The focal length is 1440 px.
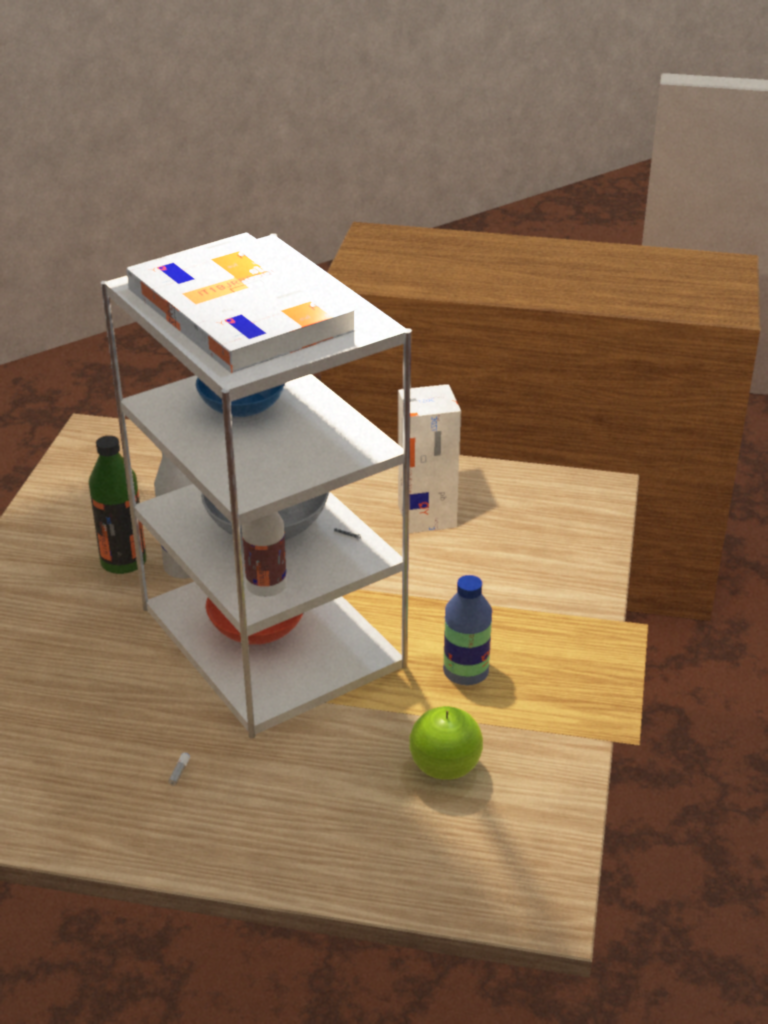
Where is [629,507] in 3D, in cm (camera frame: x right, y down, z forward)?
(35.4, -0.7, 207.7)

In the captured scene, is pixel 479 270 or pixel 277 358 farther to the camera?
pixel 479 270

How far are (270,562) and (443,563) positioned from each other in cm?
40.9

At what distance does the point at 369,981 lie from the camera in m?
2.46

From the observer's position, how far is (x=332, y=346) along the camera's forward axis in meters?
1.50

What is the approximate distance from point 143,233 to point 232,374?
9.526 ft

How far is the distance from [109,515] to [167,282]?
442 mm

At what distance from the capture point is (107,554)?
6.361ft

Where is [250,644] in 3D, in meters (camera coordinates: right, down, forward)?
(-0.167, 0.166, 1.798)

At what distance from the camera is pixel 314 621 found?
185.1cm

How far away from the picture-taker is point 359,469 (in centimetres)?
158.5

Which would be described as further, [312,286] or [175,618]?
[175,618]

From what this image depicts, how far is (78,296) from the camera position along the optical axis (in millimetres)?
4190

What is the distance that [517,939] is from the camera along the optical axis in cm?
146.8

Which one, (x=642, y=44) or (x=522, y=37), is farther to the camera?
(x=642, y=44)

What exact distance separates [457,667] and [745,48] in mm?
4300

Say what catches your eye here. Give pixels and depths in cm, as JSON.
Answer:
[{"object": "bottle", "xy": [467, 633], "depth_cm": 172.5}]

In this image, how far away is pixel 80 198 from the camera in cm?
404.0
